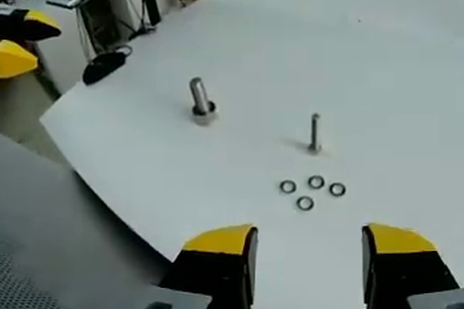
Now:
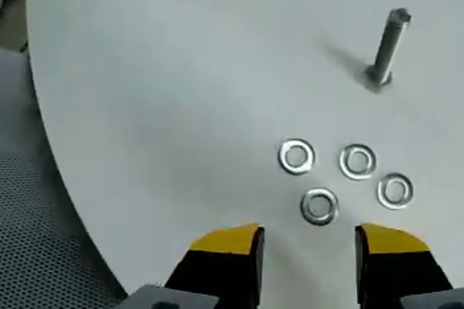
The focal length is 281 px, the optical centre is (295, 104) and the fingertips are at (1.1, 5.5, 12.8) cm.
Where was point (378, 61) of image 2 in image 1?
[313, 141]
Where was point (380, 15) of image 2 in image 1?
[308, 120]
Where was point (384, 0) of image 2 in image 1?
[306, 102]
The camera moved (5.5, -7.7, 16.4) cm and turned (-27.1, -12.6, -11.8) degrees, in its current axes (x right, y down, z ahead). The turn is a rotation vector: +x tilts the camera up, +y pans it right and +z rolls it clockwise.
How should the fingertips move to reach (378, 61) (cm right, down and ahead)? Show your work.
Same point in image 1: (313, 141)
Lens distortion: small
Corrected for the turn = (313, 141) rotated by (27.1, 12.6, 11.8) degrees = (386, 13)
Disparity in y = 13 - 61 = -48 px
Pixels from centre = 13 - 104 = -91 px
Depth = (focal length × move down - pixels from centre × move ahead) / disparity = (281 × (-7.7) - (-91) × 16.4) / (-48) = (-2163.7 - (-1492.4)) / (-48) = -671.3 / (-48) = 14.0 cm
Right of the camera ≈ 4.3 cm
Down from the camera ≈ -2.2 cm
Offset = (right, down, depth) - fingertips = (4.3, -2.2, 14.0) - (1.1, 5.5, 12.8) = (3.2, -7.7, 1.2) cm
Would the fingertips close on that exact spot? no
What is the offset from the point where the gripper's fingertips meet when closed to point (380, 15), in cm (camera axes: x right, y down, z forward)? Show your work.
Same point in image 1: (308, 120)
Lens distortion: too large to triangulate
Estimated depth ≈ 17.3 cm
Right of the camera ≈ 5.6 cm
Down from the camera ≈ -5.9 cm
Offset = (right, down, depth) - fingertips = (5.6, -5.9, 17.3) - (1.1, 5.5, 12.8) = (4.5, -11.4, 4.5) cm
Would the fingertips close on that exact spot? no
